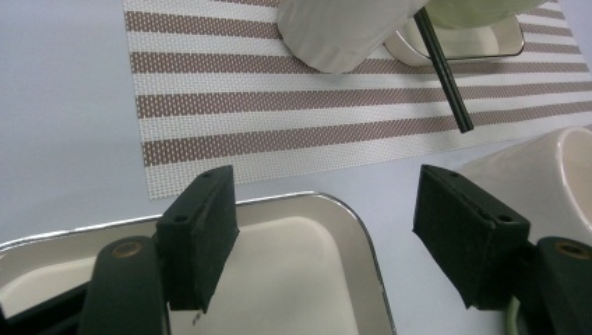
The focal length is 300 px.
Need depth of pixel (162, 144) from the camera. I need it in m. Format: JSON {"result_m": 0.136}
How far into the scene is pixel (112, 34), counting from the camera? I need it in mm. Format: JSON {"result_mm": 141}
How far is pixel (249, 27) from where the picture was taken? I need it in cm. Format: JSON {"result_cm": 17.2}
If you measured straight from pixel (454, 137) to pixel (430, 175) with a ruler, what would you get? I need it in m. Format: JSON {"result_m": 0.147}
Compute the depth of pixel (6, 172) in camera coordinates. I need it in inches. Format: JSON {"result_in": 4.4}
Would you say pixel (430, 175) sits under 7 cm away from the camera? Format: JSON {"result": false}
